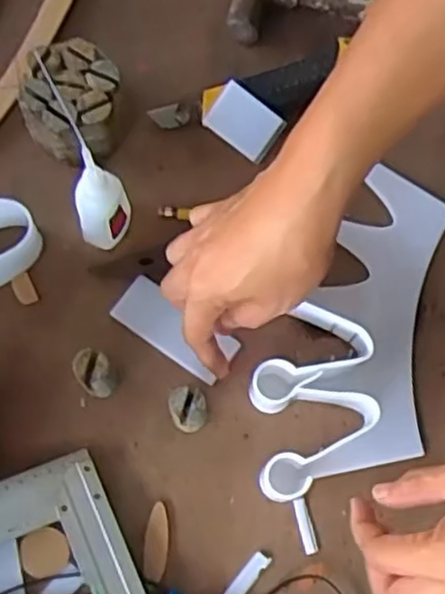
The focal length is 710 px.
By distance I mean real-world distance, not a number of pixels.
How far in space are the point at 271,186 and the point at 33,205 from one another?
227 millimetres

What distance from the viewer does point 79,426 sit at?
19.81 inches

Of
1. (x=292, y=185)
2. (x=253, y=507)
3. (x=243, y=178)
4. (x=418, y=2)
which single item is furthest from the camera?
(x=243, y=178)

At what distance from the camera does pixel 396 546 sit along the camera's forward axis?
0.38 metres

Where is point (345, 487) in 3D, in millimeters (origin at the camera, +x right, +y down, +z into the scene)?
(87, 135, 495)

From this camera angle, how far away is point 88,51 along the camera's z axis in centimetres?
53.6

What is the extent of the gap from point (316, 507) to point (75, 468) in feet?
0.56

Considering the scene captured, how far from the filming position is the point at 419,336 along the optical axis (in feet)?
1.76

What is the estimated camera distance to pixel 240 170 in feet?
1.84

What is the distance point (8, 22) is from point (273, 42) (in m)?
0.21

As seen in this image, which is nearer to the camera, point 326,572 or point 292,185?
point 292,185

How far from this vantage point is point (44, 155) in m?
0.56

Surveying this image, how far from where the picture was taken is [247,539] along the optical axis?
0.48m

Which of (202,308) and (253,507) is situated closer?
(202,308)

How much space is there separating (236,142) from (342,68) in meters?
0.20

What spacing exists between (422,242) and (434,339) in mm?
77

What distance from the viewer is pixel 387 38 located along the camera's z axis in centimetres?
36.0

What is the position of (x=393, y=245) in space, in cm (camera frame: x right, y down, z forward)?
(13.0, -3.8, 55.2)

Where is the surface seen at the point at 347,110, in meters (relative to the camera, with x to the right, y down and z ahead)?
(0.063, -0.093, 0.371)

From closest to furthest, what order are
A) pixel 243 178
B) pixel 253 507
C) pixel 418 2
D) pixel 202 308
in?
pixel 418 2 → pixel 202 308 → pixel 253 507 → pixel 243 178

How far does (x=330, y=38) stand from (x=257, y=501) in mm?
376

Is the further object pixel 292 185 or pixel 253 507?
pixel 253 507

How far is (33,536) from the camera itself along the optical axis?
47.6cm
